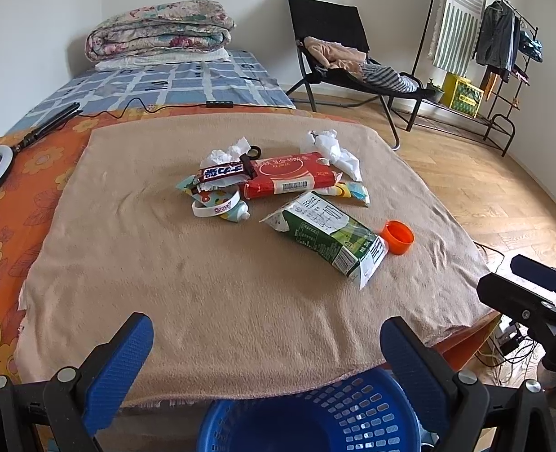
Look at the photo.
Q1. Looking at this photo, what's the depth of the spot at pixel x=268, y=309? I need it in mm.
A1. That's 261mm.

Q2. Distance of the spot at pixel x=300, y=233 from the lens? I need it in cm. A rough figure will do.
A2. 31cm or so.

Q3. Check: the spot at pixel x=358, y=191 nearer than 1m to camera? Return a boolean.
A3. true

